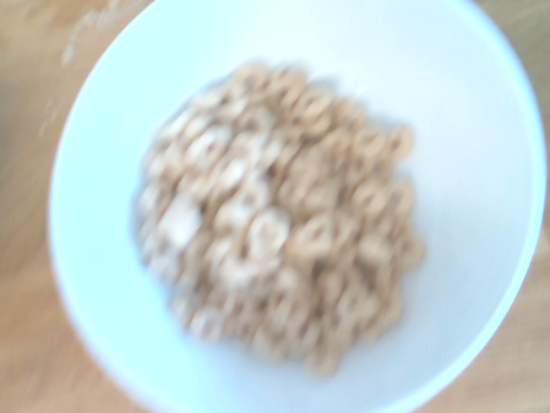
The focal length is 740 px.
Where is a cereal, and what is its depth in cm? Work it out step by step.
Position in the image: (277, 281)
Edges: (144, 162), (413, 267)
Size in the image = sqrt((413 - 144)**2 + (267 - 162)**2) = 289 px
Real size ~ 10.8 cm
Depth = focal length * real size / size in the image = 740 * 10.8 / 289 = 27.7 cm
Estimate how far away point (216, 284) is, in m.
0.273
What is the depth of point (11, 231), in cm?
31.9
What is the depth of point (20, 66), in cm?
33.4
